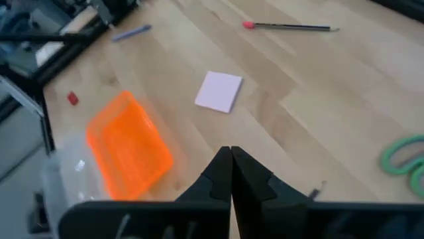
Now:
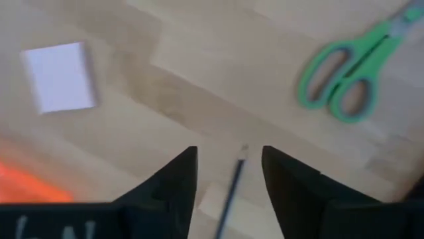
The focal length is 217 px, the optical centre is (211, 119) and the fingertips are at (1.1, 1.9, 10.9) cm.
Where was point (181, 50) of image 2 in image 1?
[303, 103]
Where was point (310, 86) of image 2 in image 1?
[394, 159]
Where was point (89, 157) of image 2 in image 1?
[203, 142]
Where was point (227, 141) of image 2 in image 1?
[311, 172]
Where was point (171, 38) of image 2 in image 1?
[299, 95]
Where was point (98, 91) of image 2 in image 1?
[235, 105]
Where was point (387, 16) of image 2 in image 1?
out of view
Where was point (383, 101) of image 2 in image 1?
out of view
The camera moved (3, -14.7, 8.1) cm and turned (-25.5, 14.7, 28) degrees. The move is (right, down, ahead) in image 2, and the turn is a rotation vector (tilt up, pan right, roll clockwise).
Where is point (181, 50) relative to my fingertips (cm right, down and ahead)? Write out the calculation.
Match in image 1: (303, 103)
Lens distortion: small
With the camera's turn undone = (303, 103) rotated by (25.5, -14.7, -28) degrees = (209, -31)
Disparity in y = -31 − 50 = -81 px
Pixels from centre = -31 − 119 = -150 px
Depth = (focal length × move down − pixels from centre × move ahead) ÷ disparity = (217 × (-14.7) − (-150) × 8.1) ÷ (-81) = (-3189.9 − (-1215)) ÷ (-81) = -1974.9 ÷ (-81) = 24.4 cm
Right of the camera = (x − centre x) × depth ÷ focal length = (181 − 211) × 24.4 ÷ 217 = -3.4 cm
Down from the camera = (y − centre y) × depth ÷ focal length = (50 − 119) × 24.4 ÷ 217 = -7.8 cm
From the fingertips = (right, down, depth) − fingertips = (-3.4, -7.8, 24.4) − (1.1, 1.9, 10.9) = (-4.5, -9.7, 13.5) cm
If I closed now, would that point be between the fingertips? no
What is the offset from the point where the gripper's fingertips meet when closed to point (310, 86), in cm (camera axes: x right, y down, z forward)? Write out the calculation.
Match in image 1: (394, 159)
Lens distortion: small
With the camera's turn undone = (394, 159) rotated by (25.5, -14.7, -28) degrees = (303, -8)
Disparity in y = -8 − 86 = -94 px
Pixels from centre = -8 − 119 = -127 px
Depth = (focal length × move down − pixels from centre × move ahead) ÷ disparity = (217 × (-14.7) − (-127) × 8.1) ÷ (-94) = (-3189.9 − (-1028.7)) ÷ (-94) = -2161.2 ÷ (-94) = 23.0 cm
Right of the camera = (x − centre x) × depth ÷ focal length = (310 − 211) × 23.0 ÷ 217 = 10.5 cm
Down from the camera = (y − centre y) × depth ÷ focal length = (86 − 119) × 23.0 ÷ 217 = -3.5 cm
From the fingertips = (right, down, depth) − fingertips = (10.5, -3.5, 23.0) − (1.1, 1.9, 10.9) = (9.4, -5.4, 12.1) cm
If I closed now, would that point be between the fingertips? no
